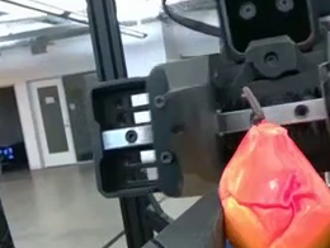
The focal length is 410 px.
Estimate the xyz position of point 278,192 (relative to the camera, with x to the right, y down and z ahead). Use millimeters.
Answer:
(25, 15, 87)

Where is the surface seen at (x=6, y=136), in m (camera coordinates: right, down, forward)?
(-2.230, 0.191, 6.353)

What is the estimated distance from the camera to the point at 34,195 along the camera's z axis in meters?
5.725

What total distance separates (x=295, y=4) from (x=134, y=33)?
542.8 centimetres

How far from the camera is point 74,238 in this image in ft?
13.791

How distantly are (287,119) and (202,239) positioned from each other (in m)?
0.114

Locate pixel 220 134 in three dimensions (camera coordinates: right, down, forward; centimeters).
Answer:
(2.5, 0.5, 18.2)

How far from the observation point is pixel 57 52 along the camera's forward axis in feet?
19.727

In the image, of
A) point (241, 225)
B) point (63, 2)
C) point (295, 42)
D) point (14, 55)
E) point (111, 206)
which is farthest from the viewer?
point (14, 55)

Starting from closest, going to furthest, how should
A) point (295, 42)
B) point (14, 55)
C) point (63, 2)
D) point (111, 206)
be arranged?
point (295, 42) < point (111, 206) < point (63, 2) < point (14, 55)

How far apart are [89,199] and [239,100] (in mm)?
5319

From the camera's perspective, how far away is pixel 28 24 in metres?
5.939

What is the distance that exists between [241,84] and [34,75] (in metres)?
6.223

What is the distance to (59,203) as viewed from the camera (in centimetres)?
535.4

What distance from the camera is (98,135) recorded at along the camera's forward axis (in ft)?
0.685

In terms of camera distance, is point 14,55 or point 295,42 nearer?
point 295,42

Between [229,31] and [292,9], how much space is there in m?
0.033

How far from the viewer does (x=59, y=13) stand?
5714 mm

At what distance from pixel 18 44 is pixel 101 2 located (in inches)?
227.11

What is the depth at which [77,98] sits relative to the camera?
19.941 ft

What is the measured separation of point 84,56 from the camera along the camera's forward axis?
5959mm

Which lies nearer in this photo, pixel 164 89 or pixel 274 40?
pixel 164 89

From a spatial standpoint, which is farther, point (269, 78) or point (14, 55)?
point (14, 55)
